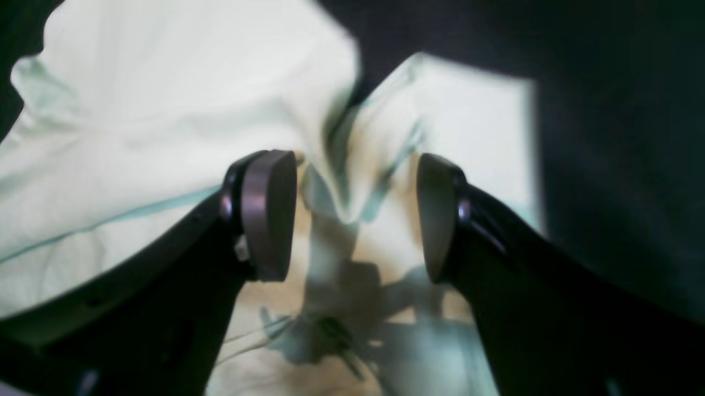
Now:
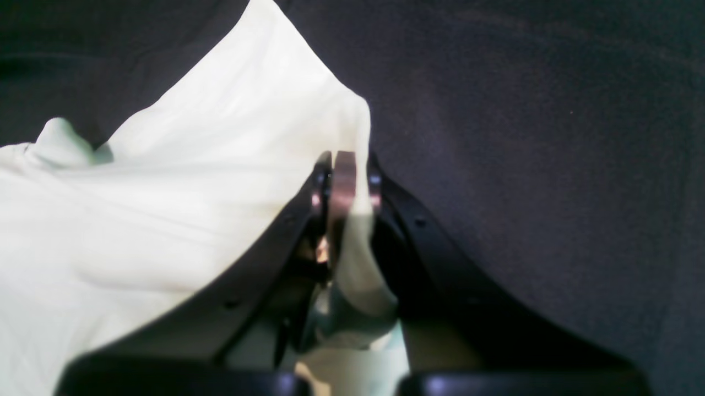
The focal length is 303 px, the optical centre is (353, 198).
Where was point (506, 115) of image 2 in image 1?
out of view
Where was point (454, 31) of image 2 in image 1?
out of view
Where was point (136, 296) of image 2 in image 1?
[123, 146]
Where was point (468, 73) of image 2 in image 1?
out of view
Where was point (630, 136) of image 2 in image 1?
out of view
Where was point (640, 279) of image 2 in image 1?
out of view
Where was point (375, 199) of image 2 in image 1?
moved
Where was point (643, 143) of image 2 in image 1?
out of view
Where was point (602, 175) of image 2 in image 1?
out of view
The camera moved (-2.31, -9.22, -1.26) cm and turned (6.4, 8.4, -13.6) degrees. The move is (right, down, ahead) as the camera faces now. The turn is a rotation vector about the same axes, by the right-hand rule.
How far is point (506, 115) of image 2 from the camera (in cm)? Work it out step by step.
Same point in image 1: out of view, so can't triangulate
Depth ~ 17.5 cm
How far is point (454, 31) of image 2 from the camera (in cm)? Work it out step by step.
Same point in image 1: out of view, so can't triangulate
Depth ~ 18.4 cm
